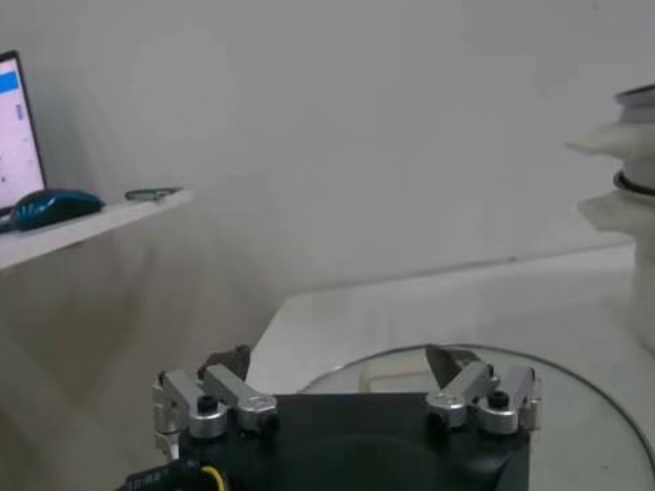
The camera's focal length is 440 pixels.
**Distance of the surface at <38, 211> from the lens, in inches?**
Close to 18.5 in.

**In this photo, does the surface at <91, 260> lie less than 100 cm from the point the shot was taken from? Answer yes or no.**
Yes.

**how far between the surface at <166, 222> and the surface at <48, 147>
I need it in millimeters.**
The distance is about 251 mm.

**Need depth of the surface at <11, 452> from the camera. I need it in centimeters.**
Maybe 96.6 cm.

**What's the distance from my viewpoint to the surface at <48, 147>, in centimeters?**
Estimated at 75.8 cm.

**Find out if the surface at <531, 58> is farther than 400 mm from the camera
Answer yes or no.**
Yes.

